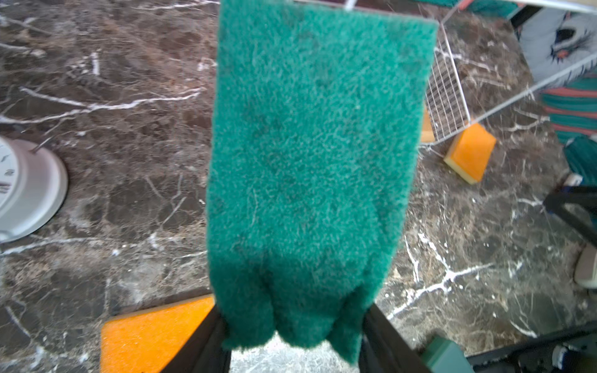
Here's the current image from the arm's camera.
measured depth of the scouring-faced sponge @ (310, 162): 6.4 cm
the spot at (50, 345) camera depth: 23.2 cm
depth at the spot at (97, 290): 25.3 cm
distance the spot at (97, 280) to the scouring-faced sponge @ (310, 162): 33.1 cm
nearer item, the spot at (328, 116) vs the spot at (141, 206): The spot at (328, 116)
